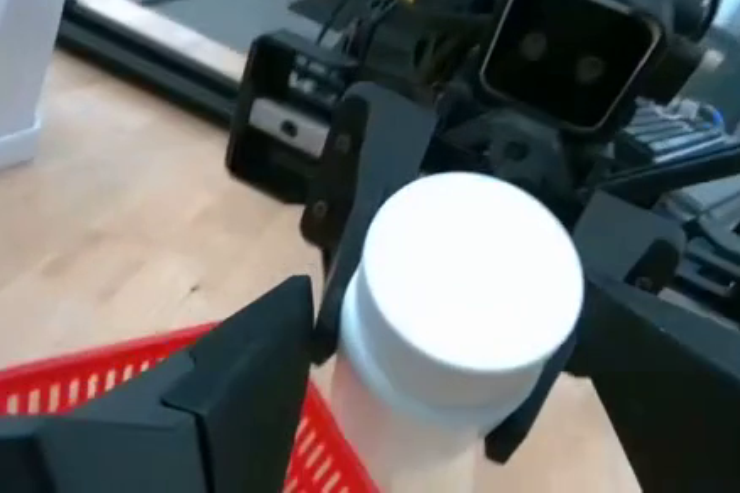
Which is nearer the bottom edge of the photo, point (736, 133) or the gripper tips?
The gripper tips are closer to the bottom edge than point (736, 133).
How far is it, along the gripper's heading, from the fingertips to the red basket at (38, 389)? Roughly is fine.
Still 0.08m.
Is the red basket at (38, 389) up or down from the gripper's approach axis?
It's down.
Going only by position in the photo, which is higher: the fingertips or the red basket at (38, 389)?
The fingertips are higher in the photo.
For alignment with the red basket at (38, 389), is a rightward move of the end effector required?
No
